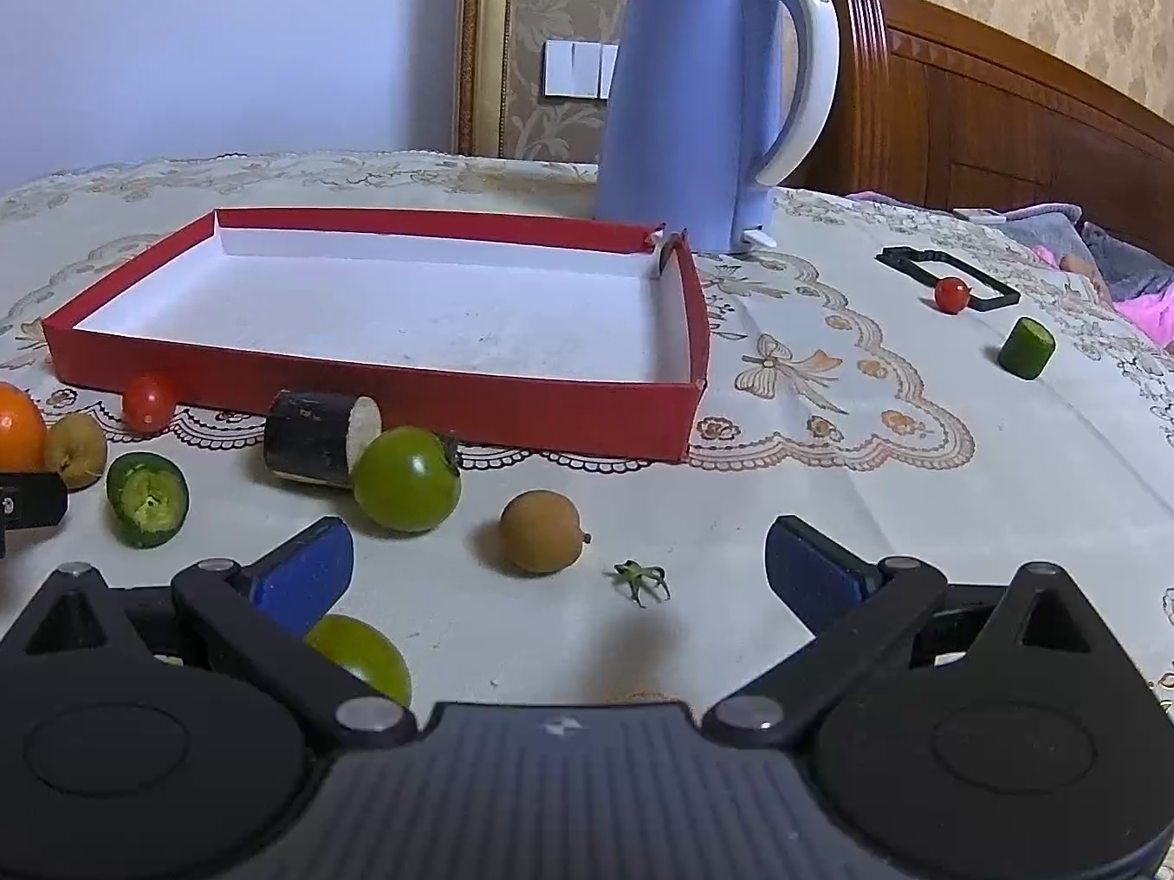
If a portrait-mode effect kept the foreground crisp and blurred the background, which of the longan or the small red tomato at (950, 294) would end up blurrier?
The small red tomato.

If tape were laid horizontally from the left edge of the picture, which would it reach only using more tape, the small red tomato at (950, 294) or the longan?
The small red tomato.

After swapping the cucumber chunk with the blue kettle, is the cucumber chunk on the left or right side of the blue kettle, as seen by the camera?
Left.

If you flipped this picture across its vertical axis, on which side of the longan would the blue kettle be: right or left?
Left.

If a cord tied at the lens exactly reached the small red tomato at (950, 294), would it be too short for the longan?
No.

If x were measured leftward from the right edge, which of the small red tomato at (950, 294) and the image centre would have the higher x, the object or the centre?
The centre.

